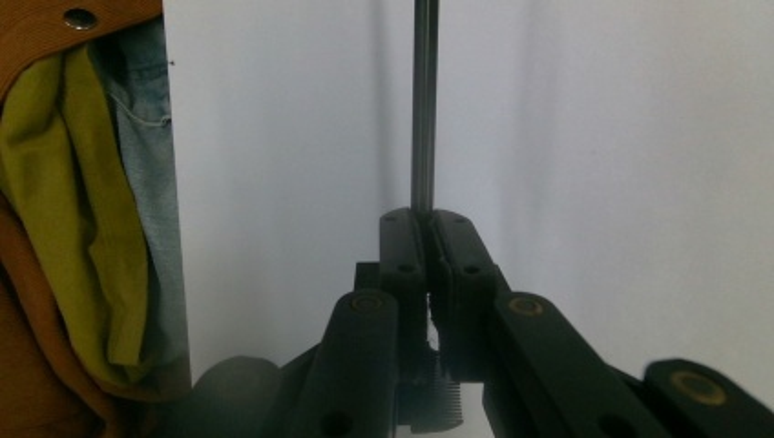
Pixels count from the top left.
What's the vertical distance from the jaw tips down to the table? 2.2 inches
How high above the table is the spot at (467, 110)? 0.0 inches
